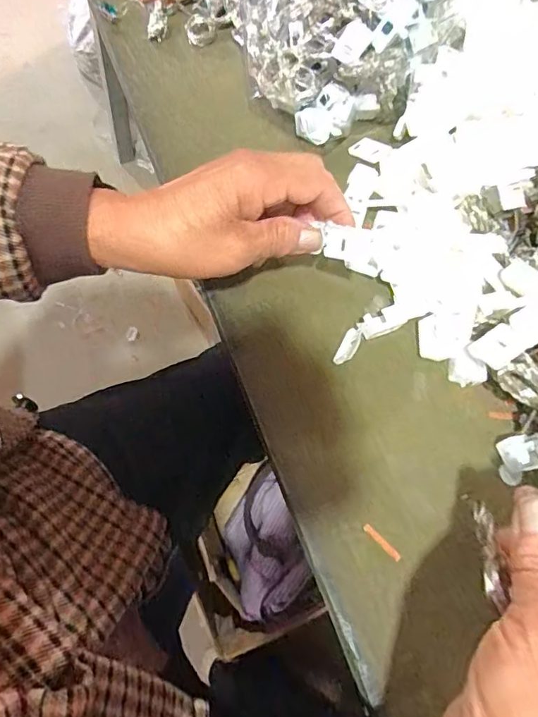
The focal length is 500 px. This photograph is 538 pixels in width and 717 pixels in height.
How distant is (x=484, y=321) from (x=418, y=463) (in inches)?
3.71

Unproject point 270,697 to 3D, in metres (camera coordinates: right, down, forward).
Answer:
(-0.010, 0.429, 0.734)

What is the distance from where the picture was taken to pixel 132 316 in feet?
3.694

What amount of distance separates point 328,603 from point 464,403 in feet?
0.457

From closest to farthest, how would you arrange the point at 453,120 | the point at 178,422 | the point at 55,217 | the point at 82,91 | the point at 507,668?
the point at 507,668 < the point at 55,217 < the point at 453,120 < the point at 178,422 < the point at 82,91

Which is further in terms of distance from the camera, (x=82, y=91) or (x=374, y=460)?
(x=82, y=91)

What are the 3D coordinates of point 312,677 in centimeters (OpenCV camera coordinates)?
(4.5, 40.4, 74.2)

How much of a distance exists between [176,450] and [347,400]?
24.3 centimetres

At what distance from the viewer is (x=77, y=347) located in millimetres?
1044

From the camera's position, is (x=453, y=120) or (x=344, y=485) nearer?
(x=344, y=485)

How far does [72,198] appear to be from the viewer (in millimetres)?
268

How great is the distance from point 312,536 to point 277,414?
67mm

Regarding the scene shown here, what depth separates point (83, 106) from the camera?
1.252m

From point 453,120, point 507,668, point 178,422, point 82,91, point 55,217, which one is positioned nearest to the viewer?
point 507,668

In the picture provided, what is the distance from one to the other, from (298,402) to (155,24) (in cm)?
35.3

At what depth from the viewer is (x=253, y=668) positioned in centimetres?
76.0

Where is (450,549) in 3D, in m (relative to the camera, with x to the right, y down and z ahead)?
(0.091, 0.097, 0.304)

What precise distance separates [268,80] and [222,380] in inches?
11.30

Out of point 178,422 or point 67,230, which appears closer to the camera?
point 67,230

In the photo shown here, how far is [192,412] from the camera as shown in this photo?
0.518m

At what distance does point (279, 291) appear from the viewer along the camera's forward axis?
1.123 ft

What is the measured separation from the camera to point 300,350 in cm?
33.1

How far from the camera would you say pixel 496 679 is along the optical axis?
0.199 meters
